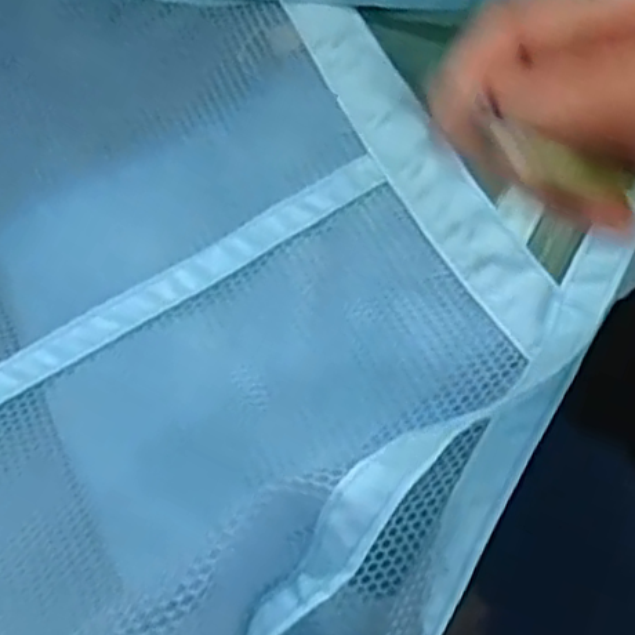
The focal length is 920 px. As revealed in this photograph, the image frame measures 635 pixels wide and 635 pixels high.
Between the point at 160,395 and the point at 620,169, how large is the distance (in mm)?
218

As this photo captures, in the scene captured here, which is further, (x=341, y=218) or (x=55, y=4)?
(x=55, y=4)

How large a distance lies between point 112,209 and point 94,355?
3.23 inches

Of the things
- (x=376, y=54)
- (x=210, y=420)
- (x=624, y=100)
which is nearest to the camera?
(x=624, y=100)

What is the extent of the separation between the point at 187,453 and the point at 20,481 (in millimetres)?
69

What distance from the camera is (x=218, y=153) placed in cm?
44.5

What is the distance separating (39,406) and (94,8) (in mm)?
199

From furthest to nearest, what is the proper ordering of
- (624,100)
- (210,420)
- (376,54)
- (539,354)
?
(376,54)
(210,420)
(539,354)
(624,100)

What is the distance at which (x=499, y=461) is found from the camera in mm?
327

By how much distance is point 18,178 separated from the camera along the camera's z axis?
46.3cm

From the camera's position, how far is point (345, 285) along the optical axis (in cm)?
38.5

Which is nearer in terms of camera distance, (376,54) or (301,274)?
(301,274)

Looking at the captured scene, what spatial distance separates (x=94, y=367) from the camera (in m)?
0.402

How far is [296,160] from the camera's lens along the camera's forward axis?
1.398ft

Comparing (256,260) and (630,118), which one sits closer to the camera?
(630,118)

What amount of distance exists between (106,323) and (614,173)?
0.239 m

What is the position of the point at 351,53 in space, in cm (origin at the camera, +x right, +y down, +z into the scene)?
(1.7, -12.9, 44.3)

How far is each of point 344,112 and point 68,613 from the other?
0.770 ft

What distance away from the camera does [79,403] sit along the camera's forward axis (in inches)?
15.68

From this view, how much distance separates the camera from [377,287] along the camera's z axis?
1.244ft

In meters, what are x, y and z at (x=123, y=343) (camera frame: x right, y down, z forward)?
(-0.079, 0.010, 0.403)

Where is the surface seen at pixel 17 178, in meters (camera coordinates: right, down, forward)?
(-0.142, -0.068, 0.463)

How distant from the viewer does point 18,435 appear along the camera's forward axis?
0.398 m
